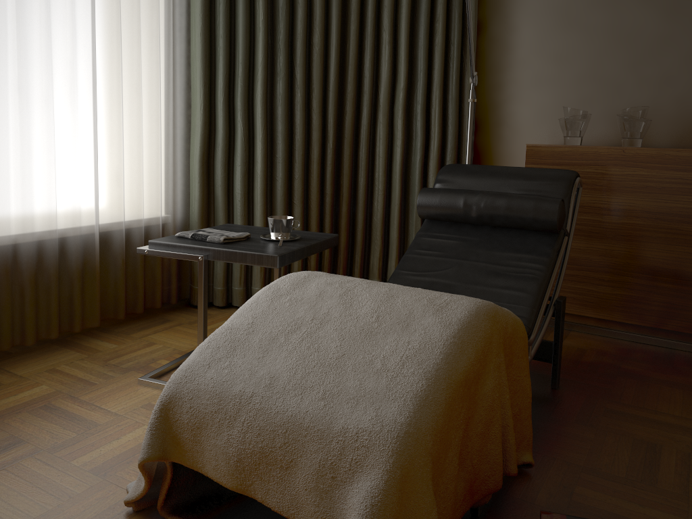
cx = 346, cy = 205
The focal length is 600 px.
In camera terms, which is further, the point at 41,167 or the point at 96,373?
the point at 41,167

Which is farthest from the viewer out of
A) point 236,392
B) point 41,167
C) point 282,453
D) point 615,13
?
point 615,13

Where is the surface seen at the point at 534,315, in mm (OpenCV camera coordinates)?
(615, 358, 1950)

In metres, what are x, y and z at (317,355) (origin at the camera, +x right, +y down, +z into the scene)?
(-0.06, 0.33, 1.30)

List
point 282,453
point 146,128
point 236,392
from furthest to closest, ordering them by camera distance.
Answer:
1. point 146,128
2. point 236,392
3. point 282,453

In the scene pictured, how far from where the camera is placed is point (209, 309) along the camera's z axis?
3060mm

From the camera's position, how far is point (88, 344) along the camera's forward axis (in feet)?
8.24

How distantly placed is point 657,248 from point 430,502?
206 centimetres

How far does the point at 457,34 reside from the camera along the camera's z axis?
3.22 metres

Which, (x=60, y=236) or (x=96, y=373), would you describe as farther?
(x=60, y=236)

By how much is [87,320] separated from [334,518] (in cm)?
189

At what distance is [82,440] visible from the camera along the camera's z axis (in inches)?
68.2

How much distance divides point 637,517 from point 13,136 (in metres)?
2.38

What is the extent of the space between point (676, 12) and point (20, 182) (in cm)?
308

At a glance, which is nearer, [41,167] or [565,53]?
[41,167]

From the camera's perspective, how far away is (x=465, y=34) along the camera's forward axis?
3269 millimetres

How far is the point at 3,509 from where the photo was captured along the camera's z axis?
141 centimetres

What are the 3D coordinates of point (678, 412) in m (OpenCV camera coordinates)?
(1.14, 0.71, 2.04)

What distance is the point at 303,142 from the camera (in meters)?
3.07

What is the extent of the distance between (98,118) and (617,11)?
2602mm

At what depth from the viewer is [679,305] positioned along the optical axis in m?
2.65

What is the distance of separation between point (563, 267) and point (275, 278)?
1.14 m

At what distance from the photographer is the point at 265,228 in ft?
8.04
